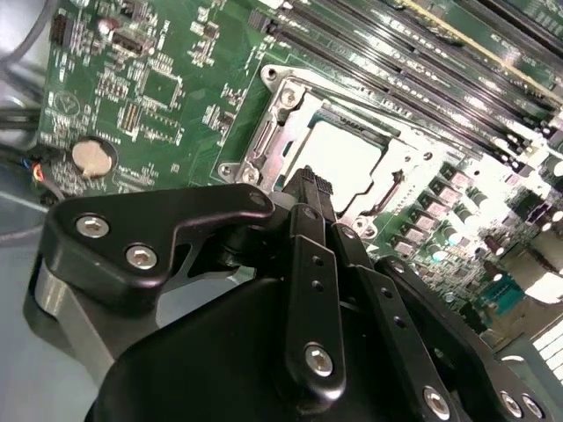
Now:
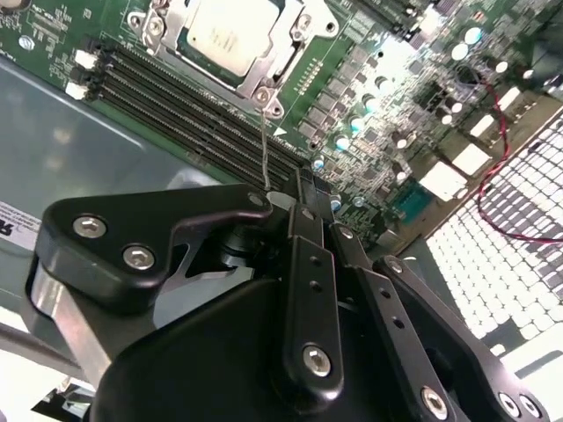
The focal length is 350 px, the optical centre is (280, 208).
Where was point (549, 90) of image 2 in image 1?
out of view
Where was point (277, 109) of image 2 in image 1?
[371, 230]
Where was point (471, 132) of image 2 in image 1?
out of view
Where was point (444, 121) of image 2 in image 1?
[544, 228]
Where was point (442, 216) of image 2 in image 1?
[548, 318]
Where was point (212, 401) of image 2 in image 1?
on the gripper
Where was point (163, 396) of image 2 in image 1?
on the gripper
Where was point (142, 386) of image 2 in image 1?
on the gripper
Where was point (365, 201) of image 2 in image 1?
[455, 295]
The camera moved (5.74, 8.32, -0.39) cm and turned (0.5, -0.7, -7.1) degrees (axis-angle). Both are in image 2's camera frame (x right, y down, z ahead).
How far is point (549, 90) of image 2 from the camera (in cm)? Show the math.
Same point in image 1: out of view, so can't triangulate
Depth by eye ≈ 17.7 cm
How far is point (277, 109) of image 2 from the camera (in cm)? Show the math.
Same point in image 1: (371, 230)
Lens distortion: small
Without the rotation = (371, 230) rotated by (-0.5, 0.7, 7.1) degrees = (372, 245)
Shift in y = 245 − 109 = 136 px
Pixels from centre = 245 − 208 = 37 px
Depth = (focal length × move down − pixels from centre × move ahead) ÷ shift = (350 × 8.32 − 37 × (-0.39)) ÷ 136 = (2912 − (-14.43)) ÷ 136 = 2926.43 ÷ 136 = 21.5 cm
